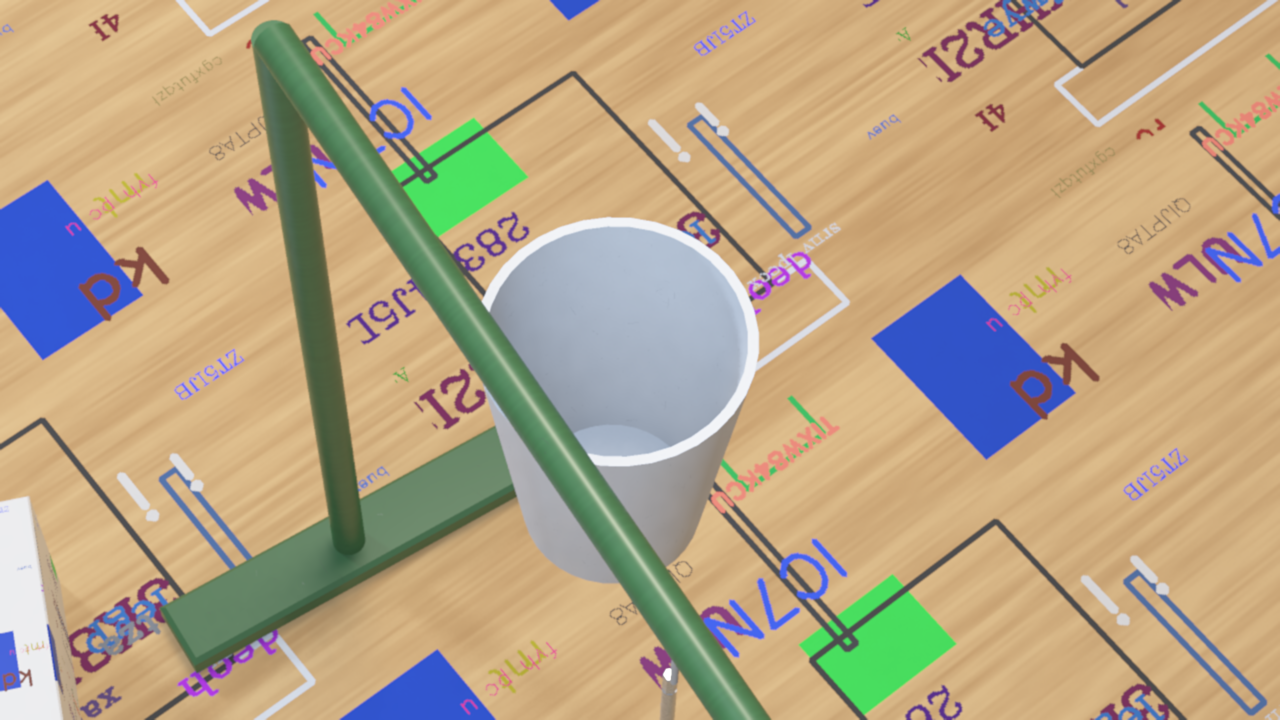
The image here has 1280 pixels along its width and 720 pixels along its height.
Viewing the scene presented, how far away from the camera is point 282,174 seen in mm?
976

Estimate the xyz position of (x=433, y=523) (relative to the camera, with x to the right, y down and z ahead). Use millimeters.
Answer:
(-85, 67, 1240)

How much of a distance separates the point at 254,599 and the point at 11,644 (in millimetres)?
119

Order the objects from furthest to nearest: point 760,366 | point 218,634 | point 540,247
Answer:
point 760,366, point 218,634, point 540,247

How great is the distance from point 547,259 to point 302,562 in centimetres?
36.3

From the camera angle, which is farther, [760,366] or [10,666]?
[760,366]

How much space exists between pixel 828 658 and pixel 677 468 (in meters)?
0.369

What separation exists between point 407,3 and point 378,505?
0.261 metres

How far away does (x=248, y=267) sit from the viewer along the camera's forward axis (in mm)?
1310

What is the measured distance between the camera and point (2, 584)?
3.764 ft

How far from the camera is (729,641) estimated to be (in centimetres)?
123.1

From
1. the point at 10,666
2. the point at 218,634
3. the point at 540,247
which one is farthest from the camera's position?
the point at 218,634

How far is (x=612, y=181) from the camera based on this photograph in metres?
1.335

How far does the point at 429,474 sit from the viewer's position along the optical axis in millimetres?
1251

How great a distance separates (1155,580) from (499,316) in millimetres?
446

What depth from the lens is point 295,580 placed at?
1227 millimetres

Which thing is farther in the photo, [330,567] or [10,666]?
[330,567]

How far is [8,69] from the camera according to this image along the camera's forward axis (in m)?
1.357

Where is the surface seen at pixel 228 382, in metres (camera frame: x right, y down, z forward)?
(-0.176, 0.010, 1.283)

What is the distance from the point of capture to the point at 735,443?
4.181 ft

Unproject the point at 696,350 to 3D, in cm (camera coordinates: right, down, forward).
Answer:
(1.8, -0.3, 93.3)

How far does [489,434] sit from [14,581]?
21.5 cm
